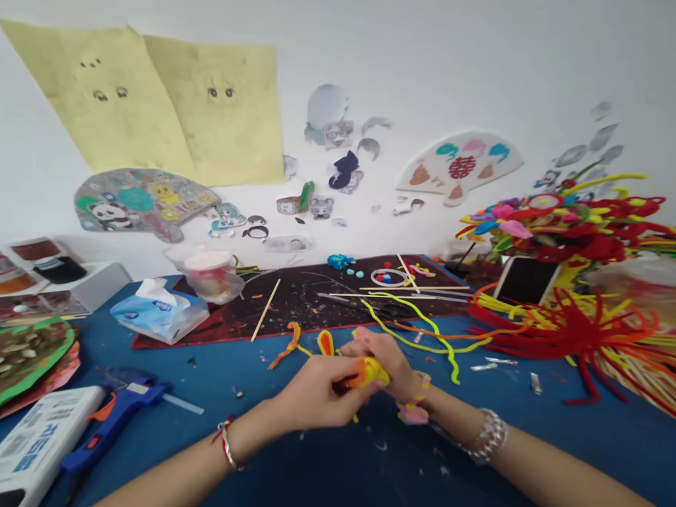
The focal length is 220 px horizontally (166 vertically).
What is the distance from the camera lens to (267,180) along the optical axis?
20.27 inches

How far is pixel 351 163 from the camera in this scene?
1.796 feet

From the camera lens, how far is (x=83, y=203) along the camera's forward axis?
0.427 meters

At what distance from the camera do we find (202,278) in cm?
39.8

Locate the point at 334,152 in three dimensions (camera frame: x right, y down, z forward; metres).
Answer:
(-0.010, -0.305, 0.522)

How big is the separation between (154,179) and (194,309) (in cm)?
38.5

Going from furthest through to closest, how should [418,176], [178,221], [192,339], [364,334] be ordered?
[418,176], [178,221], [192,339], [364,334]

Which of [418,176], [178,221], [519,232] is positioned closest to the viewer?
[519,232]

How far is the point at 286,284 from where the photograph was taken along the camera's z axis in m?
0.545

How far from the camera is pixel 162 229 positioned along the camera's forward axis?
0.506 metres

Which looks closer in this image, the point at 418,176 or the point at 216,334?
the point at 216,334

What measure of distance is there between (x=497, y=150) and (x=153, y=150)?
2.619 ft

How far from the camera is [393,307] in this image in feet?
1.589

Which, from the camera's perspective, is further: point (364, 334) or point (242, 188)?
point (242, 188)

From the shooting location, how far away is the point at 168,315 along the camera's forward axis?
13.05 inches

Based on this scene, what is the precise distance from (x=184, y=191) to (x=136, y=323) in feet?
1.240

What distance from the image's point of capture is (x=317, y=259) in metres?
0.678

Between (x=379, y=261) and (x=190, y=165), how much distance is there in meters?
0.563

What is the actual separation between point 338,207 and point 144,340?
57.0 cm

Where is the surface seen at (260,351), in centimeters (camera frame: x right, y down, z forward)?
(-13.0, 21.9, 35.3)

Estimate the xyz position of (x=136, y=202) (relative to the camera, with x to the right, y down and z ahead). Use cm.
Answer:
(-46.5, -15.7, 45.3)

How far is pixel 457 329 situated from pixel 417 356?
4.48 inches

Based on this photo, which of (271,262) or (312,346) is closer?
(312,346)
